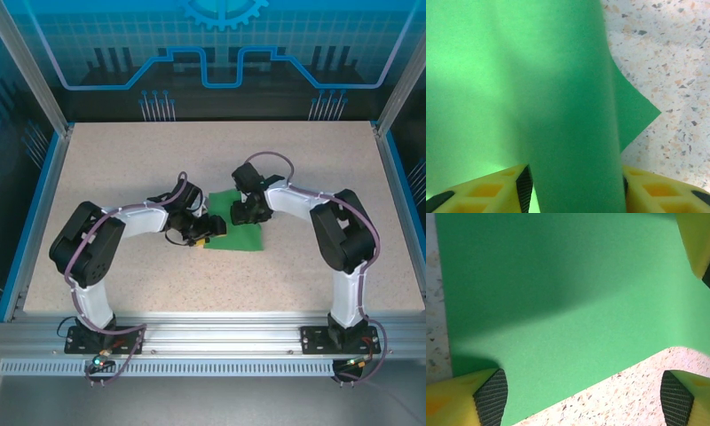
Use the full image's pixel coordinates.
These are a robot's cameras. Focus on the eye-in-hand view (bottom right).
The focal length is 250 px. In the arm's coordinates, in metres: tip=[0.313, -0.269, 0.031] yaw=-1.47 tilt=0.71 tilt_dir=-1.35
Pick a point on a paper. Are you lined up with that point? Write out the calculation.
Paper: at (567, 266)
Going straight down, the gripper lands at: (553, 356)
Gap right in the image ≈ 0.008 m
Gap up in the image ≈ 0.040 m
Image right, in the arm's axes = (cos(yaw), sin(yaw)) = (cos(-1.47), sin(-1.47)) = (0.101, -0.995)
Image up, in the arm's axes = (-sin(yaw), cos(yaw)) = (0.995, 0.101)
Move = gap right × image right + gap up × image up = 0.008 × (0.101, -0.995) + 0.040 × (0.995, 0.101) = (0.041, -0.004) m
Target = tip + move = (0.313, -0.269) + (0.041, -0.004) = (0.354, -0.273) m
Distance to move = √(0.041² + (-0.004)²) = 0.041 m
Lined up (within 0.02 m)? 0.041 ≥ 0.02, so no
